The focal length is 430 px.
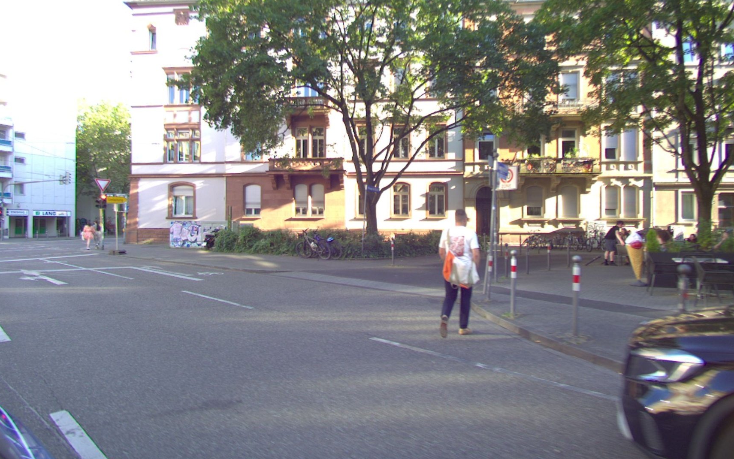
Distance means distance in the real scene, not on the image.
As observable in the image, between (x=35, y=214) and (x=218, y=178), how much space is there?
3404 centimetres

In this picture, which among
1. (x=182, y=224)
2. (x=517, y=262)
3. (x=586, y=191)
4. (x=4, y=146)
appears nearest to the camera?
(x=517, y=262)

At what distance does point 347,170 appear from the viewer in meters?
29.1

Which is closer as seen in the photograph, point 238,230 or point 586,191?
point 238,230

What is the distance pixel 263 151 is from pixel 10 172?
116ft

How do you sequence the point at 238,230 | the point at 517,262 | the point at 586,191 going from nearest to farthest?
1. the point at 517,262
2. the point at 238,230
3. the point at 586,191

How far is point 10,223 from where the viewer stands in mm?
50085

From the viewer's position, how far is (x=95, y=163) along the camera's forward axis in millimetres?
55769

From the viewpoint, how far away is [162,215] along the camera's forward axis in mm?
30080

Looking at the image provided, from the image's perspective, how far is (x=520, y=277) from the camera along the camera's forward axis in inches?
279

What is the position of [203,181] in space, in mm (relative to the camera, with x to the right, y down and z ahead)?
(-11509, -3301, 29844)

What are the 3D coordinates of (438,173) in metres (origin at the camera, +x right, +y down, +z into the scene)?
(4.77, -3.64, 28.55)

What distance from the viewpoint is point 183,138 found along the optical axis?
30.2 meters

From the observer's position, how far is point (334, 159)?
968 inches

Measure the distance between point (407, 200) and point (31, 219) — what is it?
4556 cm

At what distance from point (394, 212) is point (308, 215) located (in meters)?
5.89

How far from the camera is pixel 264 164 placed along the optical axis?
29.4 meters

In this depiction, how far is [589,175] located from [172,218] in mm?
28066

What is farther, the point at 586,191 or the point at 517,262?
the point at 586,191

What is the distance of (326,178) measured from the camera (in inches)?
986

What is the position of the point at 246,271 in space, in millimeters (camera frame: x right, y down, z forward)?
(-4163, 1408, 14636)

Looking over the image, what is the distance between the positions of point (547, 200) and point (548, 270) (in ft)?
49.5

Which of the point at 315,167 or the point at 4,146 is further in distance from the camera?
the point at 4,146
